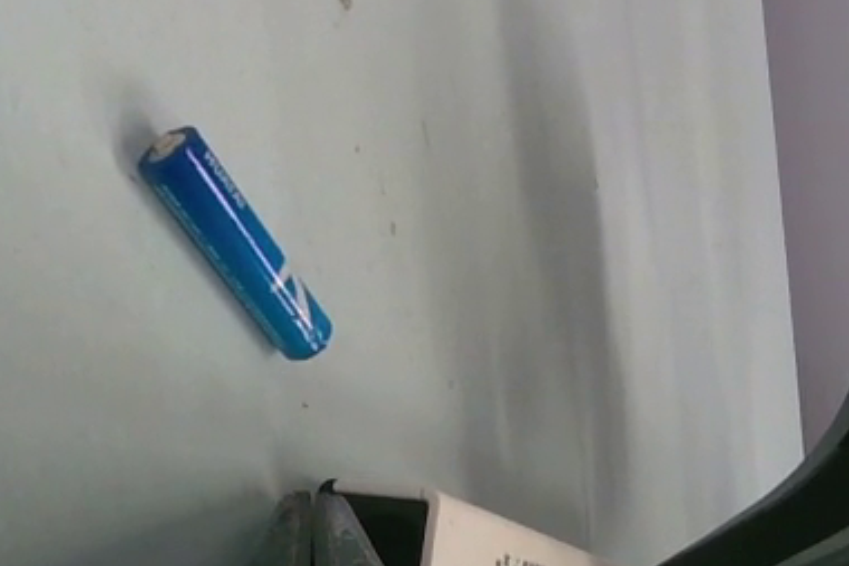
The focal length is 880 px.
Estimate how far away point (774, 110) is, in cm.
63.4
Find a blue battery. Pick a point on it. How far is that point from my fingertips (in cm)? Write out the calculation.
Where the fingertips would meet: pixel (314, 482), depth ≈ 14.9 cm
Blue battery: pixel (179, 168), depth ≈ 13.0 cm
Ahead = object depth - fingertip depth = 13.0 - 14.9 = -1.9 cm
Right of the fingertips ≈ -2.0 cm
Down from the fingertips ≈ -4.9 cm
Distance = √(ahead² + right² + down²) = √((-1.9)² + (-2.0)² + (-4.9)²) = 5.6 cm
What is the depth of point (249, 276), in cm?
14.1
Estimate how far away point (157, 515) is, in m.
0.132
